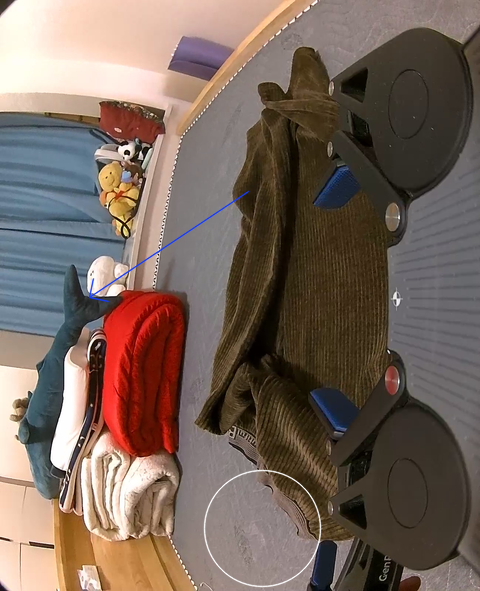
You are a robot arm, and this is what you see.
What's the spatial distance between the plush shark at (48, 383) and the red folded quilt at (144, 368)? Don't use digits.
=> Fifty-two centimetres.
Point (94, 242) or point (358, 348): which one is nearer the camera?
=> Point (358, 348).
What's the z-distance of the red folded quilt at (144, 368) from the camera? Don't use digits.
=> Eighty-five centimetres.
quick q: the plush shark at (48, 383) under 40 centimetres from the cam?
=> Nope.
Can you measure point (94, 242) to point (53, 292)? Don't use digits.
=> Fifty-one centimetres.
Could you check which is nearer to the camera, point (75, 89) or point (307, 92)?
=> Point (307, 92).
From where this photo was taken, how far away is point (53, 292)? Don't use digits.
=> One hundred seventy-five centimetres.
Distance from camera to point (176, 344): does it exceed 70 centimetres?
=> Yep.
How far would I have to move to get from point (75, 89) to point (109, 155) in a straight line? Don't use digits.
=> Fifty-seven centimetres.
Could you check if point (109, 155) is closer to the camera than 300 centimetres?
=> Yep.
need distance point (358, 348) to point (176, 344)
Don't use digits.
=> Seventy-one centimetres.
